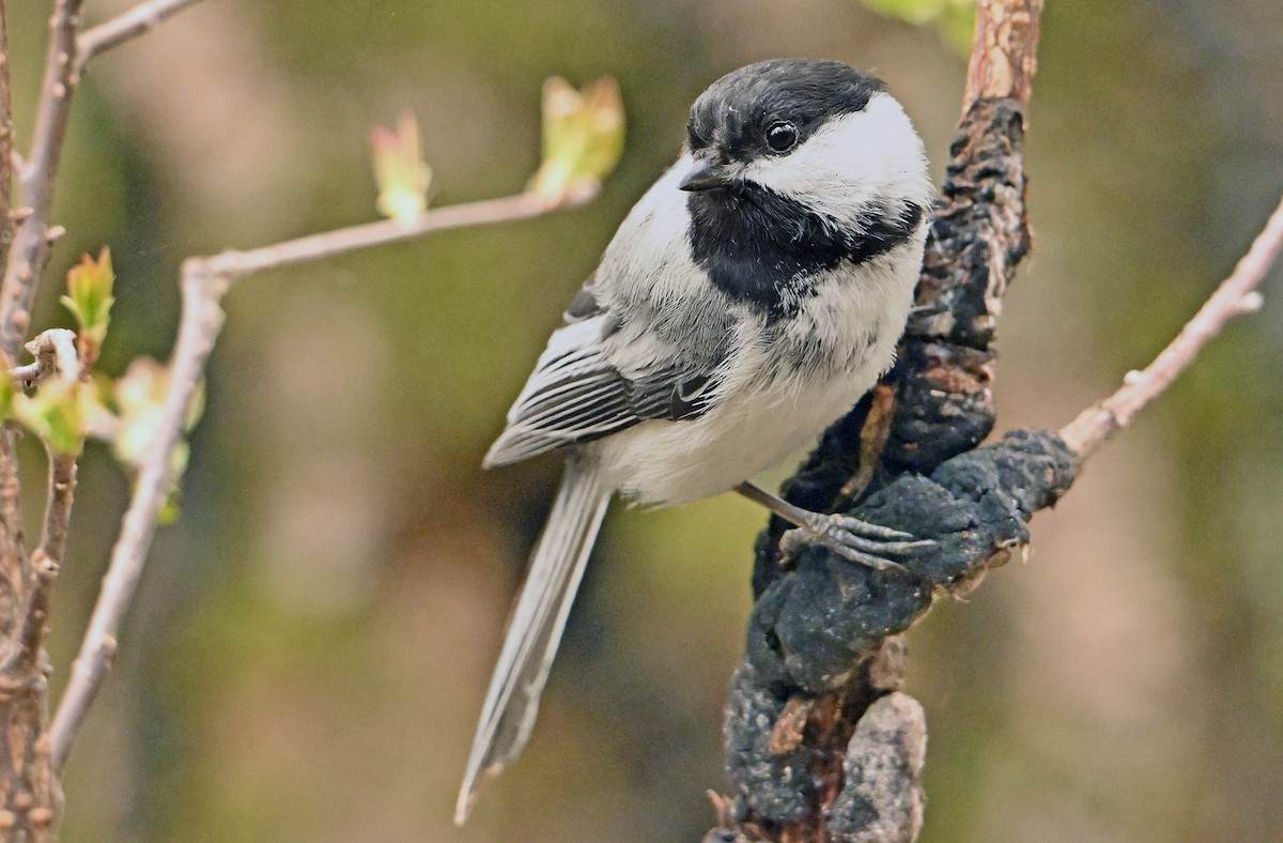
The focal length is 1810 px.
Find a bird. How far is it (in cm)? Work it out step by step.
Pixel: (716, 336)
Opposite edges: (460, 824), (875, 79)
Size in pixels = √((875 − 460)² + (824 − 79)²) = 853 px
True size ≈ 12.0 cm
Distance from the camera = focal length × true size / size in pixels = 1810 × 12.0 / 853 = 25.5 cm
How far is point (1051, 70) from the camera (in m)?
0.334
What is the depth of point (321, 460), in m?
0.350
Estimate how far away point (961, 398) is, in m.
0.230
